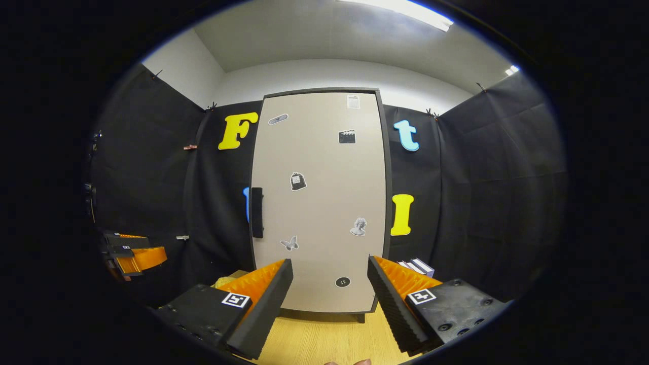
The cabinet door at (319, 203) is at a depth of 38.6 cm.
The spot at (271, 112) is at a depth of 42.4 cm.
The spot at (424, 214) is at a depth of 91.3 cm.
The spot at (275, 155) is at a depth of 40.4 cm.
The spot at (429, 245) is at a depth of 88.6 cm.
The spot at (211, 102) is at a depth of 96.7 cm.
